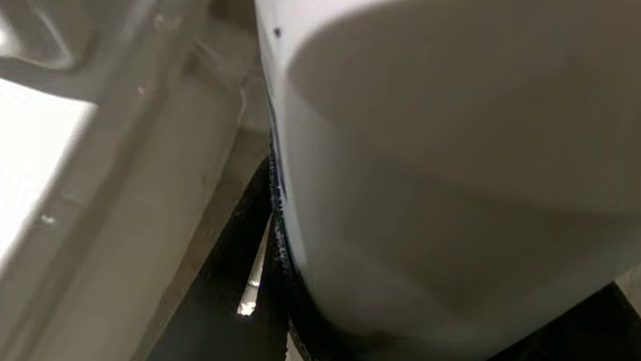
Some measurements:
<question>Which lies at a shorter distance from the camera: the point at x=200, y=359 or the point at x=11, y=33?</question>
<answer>point at x=200, y=359</answer>
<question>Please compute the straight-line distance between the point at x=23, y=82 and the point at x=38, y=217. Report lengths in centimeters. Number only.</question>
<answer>5.3</answer>
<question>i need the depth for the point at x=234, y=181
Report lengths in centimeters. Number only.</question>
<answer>66.5</answer>
